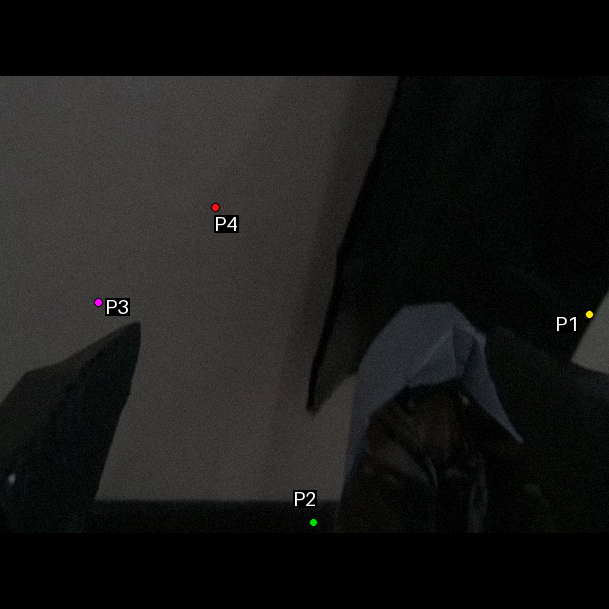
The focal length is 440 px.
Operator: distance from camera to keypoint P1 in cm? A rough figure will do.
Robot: 42 cm.
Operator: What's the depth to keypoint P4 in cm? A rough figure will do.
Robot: 36 cm.
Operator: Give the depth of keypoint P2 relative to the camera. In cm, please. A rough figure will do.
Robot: 55 cm.
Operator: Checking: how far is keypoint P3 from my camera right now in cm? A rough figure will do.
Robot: 36 cm.
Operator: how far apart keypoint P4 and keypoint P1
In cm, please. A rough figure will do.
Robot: 35 cm.
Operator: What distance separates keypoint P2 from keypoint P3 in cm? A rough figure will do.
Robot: 34 cm.
